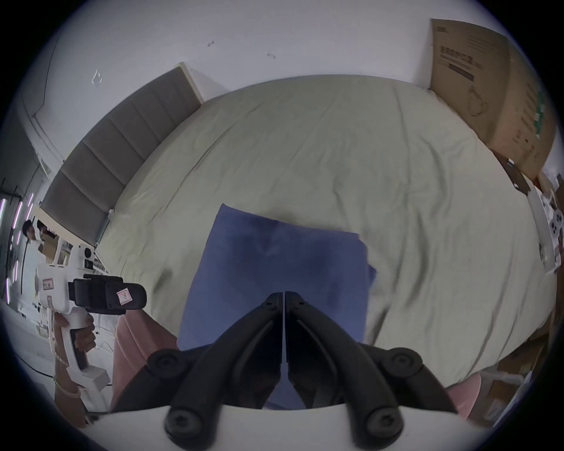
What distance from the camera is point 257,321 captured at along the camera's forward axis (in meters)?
0.070

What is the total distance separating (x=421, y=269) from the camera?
0.523 ft

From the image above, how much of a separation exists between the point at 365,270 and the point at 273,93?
0.743 meters

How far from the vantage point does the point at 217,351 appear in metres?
0.046

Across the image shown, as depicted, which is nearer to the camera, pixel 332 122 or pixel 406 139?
pixel 406 139

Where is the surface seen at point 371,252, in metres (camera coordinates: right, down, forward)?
(0.113, 0.033, 0.190)

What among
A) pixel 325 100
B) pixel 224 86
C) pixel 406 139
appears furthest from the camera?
pixel 224 86

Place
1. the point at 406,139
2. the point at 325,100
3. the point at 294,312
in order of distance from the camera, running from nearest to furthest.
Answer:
the point at 294,312 → the point at 406,139 → the point at 325,100

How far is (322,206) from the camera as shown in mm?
239

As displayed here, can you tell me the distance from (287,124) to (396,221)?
35.0 centimetres

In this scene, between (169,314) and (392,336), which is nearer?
(392,336)

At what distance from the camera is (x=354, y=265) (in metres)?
0.172

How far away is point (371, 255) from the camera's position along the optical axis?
0.616 feet

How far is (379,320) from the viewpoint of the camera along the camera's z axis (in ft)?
0.488

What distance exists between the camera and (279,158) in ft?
1.039

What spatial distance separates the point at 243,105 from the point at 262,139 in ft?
1.181

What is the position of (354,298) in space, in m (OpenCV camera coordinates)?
(0.077, 0.078, 0.156)

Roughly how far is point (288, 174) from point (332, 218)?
0.382 feet

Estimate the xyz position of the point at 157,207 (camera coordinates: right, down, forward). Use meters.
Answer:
(-0.315, -0.046, 0.346)

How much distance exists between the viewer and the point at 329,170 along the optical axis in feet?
0.892

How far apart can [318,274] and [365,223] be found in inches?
3.89

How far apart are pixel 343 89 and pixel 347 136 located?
382 millimetres

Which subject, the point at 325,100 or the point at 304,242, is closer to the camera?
the point at 304,242
